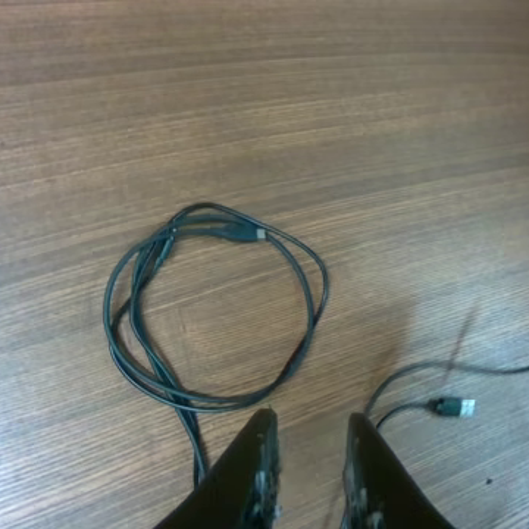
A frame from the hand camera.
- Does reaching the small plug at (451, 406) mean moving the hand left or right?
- Right, I think.
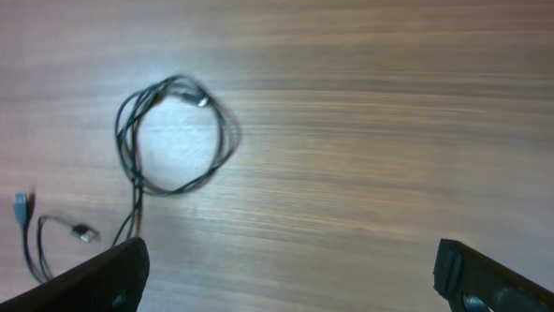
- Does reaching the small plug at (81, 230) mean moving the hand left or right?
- Left, I think.
